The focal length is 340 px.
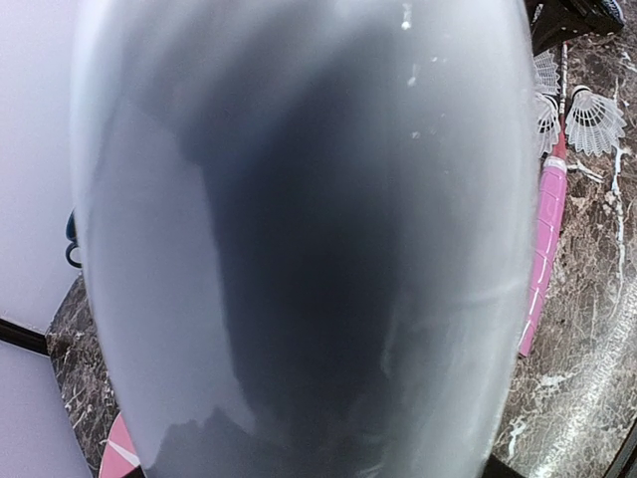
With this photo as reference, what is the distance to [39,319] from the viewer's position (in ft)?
1.70

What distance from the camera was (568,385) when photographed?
7.17 inches

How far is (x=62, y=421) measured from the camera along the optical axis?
0.40 metres

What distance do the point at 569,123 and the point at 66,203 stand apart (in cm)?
72.0

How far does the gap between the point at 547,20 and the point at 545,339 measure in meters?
0.27

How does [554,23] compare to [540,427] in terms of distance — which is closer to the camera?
[540,427]

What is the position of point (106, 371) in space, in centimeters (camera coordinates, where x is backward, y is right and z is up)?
(-38.4, -27.7, -17.9)

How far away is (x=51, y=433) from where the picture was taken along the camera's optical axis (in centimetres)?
37.1

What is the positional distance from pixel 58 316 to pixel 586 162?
0.80 meters

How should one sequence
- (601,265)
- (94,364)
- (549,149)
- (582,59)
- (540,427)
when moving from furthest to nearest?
(94,364) → (582,59) → (549,149) → (601,265) → (540,427)

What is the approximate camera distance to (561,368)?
190 millimetres

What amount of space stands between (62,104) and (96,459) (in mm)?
527

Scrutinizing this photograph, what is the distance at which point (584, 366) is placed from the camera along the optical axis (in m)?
0.18

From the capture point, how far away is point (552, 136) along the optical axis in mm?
249

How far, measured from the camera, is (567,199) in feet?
0.79

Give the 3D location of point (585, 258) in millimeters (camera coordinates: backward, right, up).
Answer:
(-213, 223, -15)

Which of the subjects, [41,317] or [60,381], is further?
[41,317]

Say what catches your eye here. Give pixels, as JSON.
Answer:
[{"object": "tube", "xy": [299, 240]}]
